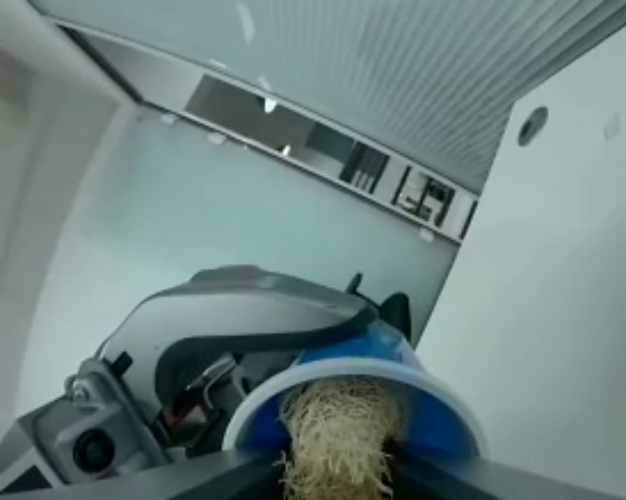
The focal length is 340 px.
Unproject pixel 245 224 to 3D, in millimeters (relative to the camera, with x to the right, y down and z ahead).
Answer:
(-383, -143, 1953)

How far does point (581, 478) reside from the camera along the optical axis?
0.503ft

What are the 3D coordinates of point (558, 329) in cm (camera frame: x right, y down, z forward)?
(19.8, 6.5, 23.5)

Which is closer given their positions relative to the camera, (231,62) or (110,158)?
(231,62)

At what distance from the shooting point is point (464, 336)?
14.76 inches

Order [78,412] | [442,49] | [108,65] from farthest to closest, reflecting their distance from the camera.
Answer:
[108,65]
[442,49]
[78,412]

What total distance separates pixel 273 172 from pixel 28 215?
5.535 ft

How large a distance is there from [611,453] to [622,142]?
255mm

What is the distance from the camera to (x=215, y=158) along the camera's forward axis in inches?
77.85

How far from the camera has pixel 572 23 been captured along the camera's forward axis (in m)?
0.346

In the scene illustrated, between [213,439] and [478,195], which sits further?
[478,195]

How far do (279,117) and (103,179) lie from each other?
3.792ft

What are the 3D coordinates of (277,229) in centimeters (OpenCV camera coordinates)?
(-20.1, -11.6, 195.0)

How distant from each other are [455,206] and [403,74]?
154.5 centimetres

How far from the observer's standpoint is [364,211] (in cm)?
196.2

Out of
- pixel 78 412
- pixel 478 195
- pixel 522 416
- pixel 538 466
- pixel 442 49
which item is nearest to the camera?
pixel 78 412

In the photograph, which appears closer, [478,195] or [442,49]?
[442,49]

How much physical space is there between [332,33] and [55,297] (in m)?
2.250

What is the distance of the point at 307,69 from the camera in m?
0.829

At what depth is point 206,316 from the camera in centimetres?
11.9

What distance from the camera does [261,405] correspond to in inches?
3.86

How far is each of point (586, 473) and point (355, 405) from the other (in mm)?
191

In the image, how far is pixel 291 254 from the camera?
193.9cm
